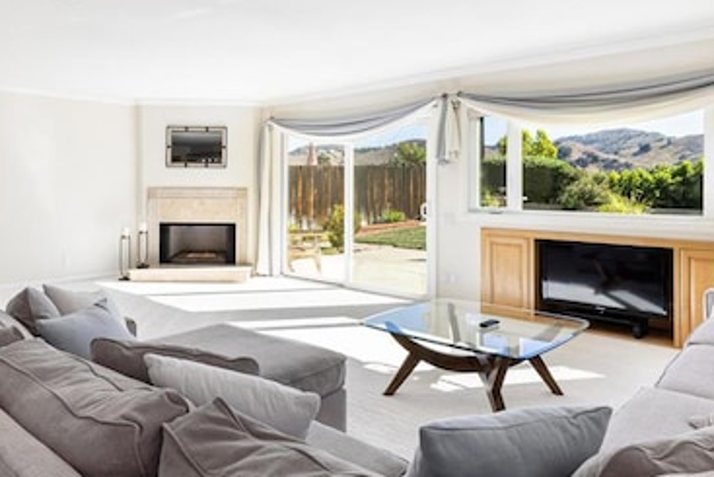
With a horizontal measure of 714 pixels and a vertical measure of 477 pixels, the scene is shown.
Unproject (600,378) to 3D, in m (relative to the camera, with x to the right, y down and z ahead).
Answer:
(1.47, 0.85, 4.00)

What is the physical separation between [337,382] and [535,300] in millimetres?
3363

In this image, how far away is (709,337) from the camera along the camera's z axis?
10.4ft

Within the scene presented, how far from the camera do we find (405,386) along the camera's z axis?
3.77m

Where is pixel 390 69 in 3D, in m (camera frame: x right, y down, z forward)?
(0.31, -1.62, 5.99)

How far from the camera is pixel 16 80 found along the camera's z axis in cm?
630

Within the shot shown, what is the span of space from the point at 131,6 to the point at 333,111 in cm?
361

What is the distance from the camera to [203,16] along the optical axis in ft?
13.5

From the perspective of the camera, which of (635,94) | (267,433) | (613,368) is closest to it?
(267,433)

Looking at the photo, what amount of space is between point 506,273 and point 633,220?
1137 mm

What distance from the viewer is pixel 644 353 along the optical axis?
4.62 metres

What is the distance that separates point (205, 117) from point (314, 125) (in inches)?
61.9

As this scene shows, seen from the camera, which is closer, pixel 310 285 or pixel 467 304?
pixel 467 304

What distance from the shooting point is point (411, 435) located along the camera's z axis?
3.06 m

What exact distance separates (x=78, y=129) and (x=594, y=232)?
5.77m

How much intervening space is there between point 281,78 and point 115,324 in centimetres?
440

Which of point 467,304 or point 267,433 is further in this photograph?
point 467,304

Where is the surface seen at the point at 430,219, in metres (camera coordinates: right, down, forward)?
(0.73, -0.20, 6.43)

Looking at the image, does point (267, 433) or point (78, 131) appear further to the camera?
point (78, 131)

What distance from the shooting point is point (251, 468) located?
3.21 ft

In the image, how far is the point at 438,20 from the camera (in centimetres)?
430

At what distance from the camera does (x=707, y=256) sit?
4.75m

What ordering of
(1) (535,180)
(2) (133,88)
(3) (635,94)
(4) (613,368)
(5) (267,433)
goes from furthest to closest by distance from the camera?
(2) (133,88)
(1) (535,180)
(3) (635,94)
(4) (613,368)
(5) (267,433)
